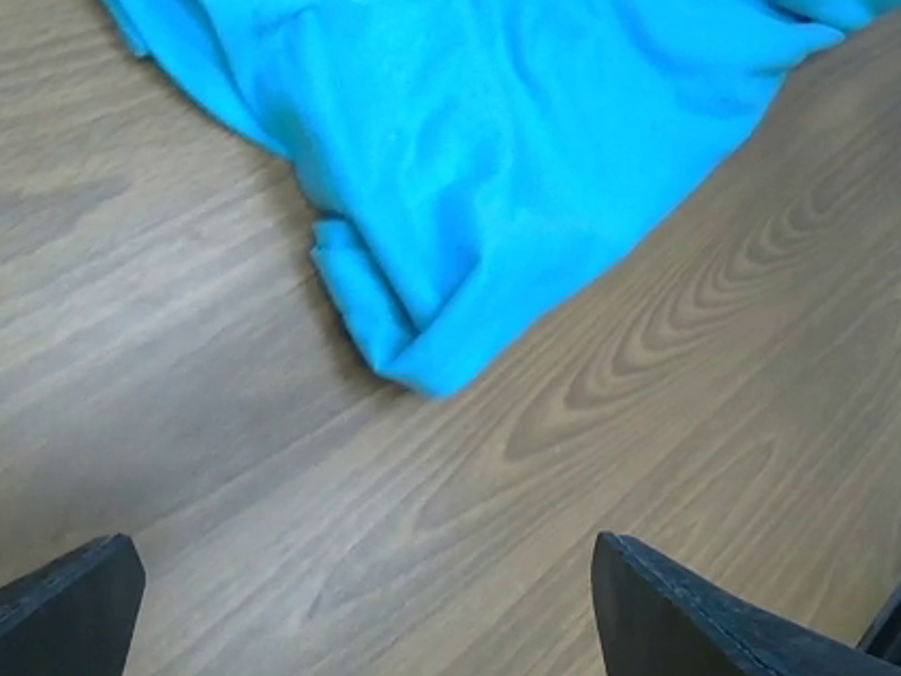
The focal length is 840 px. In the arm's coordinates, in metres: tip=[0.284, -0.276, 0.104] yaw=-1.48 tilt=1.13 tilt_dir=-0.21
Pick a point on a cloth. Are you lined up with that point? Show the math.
Cloth: pixel (489, 108)
Where the gripper would land if lowered vertically: (195, 567)
Gap right in the image ≈ 0.085 m
Gap up in the image ≈ 0.150 m
Image right, in the arm's axes = (cos(yaw), sin(yaw)) = (cos(-1.48), sin(-1.48)) = (0.091, -0.996)
Image up, in the arm's axes = (-sin(yaw), cos(yaw)) = (0.996, 0.091)
Move = gap right * image right + gap up * image up = 0.085 * (0.091, -0.996) + 0.150 * (0.996, 0.091) = (0.157, -0.071) m
Goal = tip + move = (0.284, -0.276) + (0.157, -0.071) = (0.441, -0.347) m
Distance to move = sqrt(0.157^2 + (-0.071)^2) = 0.172 m
Lined up (within 0.02 m)? 0.172 >= 0.02, so no
